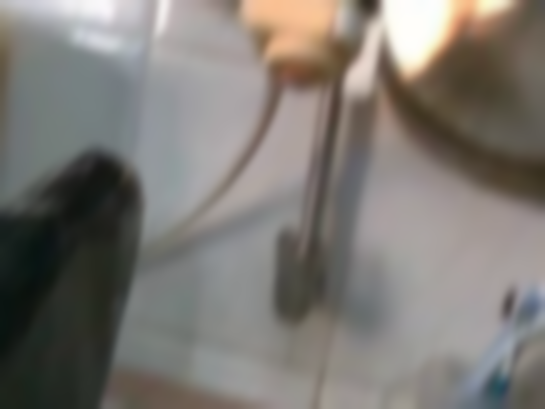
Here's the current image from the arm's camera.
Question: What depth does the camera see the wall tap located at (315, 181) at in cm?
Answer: 55.7 centimeters

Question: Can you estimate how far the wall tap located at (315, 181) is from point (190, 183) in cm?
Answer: 11.3 centimeters

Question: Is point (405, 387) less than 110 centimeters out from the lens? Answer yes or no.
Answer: yes

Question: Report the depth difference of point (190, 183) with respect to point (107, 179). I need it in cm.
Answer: 52.2 centimeters

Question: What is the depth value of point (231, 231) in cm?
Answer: 60.9 centimeters

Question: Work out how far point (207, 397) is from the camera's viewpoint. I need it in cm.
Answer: 62.4 centimeters

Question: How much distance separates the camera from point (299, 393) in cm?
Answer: 61.6 centimeters

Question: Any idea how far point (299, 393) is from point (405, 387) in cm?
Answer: 8.8 centimeters

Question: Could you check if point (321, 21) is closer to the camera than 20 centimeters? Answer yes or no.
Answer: no

